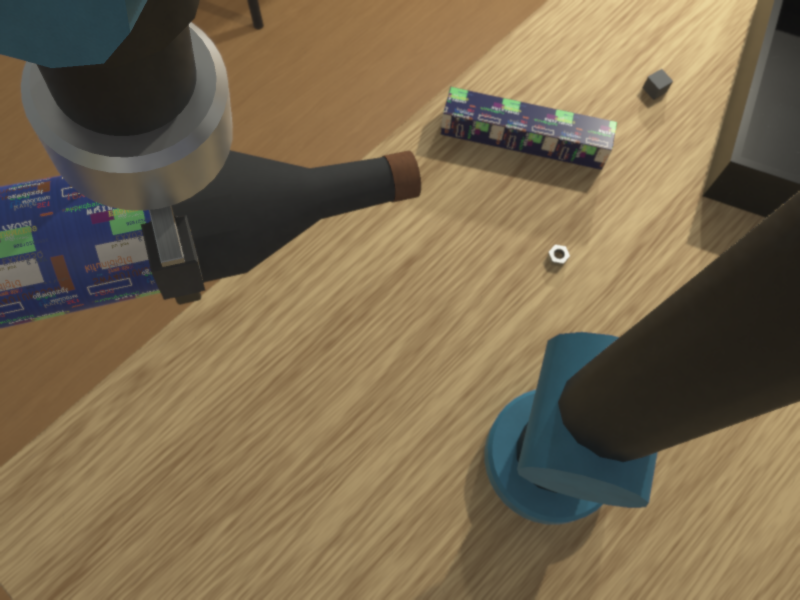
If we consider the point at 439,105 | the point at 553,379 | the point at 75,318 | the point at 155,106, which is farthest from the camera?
the point at 75,318

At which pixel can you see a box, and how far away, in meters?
(528, 128), 0.811 meters

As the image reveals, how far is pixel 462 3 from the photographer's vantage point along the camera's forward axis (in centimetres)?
204.1

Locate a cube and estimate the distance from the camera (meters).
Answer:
(657,84), 0.859 meters

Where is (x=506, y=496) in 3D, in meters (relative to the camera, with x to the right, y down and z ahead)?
(0.098, 0.180, 0.683)

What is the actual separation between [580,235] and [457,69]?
4.165 ft

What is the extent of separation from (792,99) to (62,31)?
89.4 centimetres

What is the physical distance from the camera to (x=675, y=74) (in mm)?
890

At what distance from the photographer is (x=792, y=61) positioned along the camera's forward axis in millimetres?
895

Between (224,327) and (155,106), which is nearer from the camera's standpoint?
(155,106)

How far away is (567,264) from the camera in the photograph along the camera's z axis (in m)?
0.801

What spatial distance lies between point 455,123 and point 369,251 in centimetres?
17.4

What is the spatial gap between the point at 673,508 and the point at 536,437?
263 mm

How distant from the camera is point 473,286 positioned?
2.593 ft

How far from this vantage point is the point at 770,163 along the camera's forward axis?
0.844 m

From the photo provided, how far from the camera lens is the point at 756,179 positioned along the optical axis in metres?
0.772

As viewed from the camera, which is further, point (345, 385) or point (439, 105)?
point (439, 105)

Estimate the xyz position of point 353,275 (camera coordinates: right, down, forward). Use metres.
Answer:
(-0.049, -0.026, 0.793)

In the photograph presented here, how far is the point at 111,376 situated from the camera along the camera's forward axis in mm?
751
